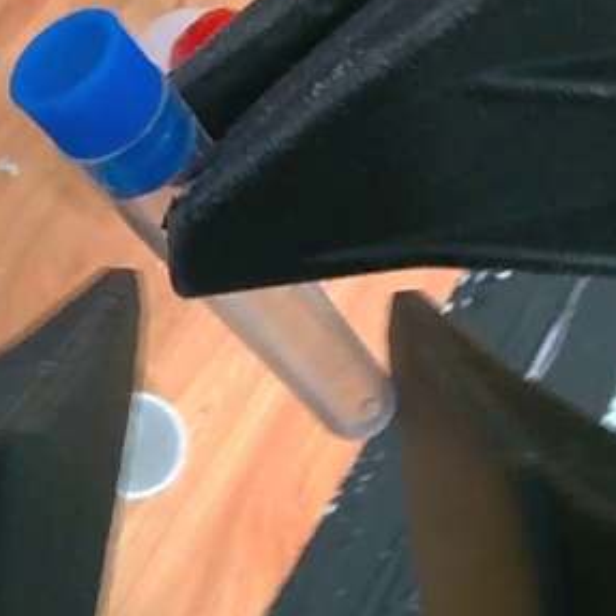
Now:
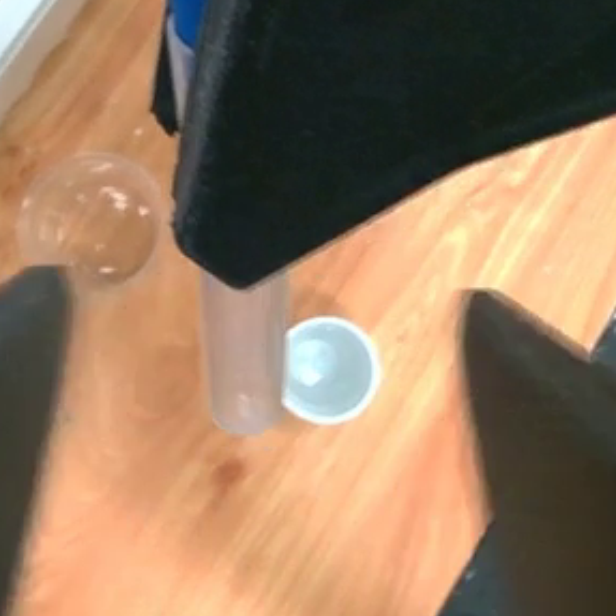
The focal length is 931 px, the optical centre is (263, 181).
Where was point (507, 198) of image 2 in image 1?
hidden
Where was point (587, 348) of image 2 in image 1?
[373, 418]
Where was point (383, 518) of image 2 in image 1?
[179, 587]
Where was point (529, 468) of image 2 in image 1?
on the gripper
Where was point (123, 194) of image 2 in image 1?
out of view
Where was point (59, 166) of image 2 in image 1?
out of view
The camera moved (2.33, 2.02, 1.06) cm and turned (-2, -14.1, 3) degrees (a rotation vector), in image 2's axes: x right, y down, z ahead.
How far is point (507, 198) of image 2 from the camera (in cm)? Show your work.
Match in image 1: hidden, so can't triangulate
Depth by eye ≈ 44.6 cm
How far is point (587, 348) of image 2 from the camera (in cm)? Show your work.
Match in image 1: (373, 418)
Lens distortion: small
Corrected for the turn = (373, 418) rotated by (2, 14.1, -3) degrees = (628, 385)
Shift in x = 628 - 587 = 41 px
Pixels from centre = 628 - 263 = 365 px
Depth = (focal length × move right - pixels from centre × move ahead) / shift = (931 × 2.33 - 365 × 1.06) / 41 = (2169.23 - 386.9) / 41 = 1782.33 / 41 = 43.5 cm
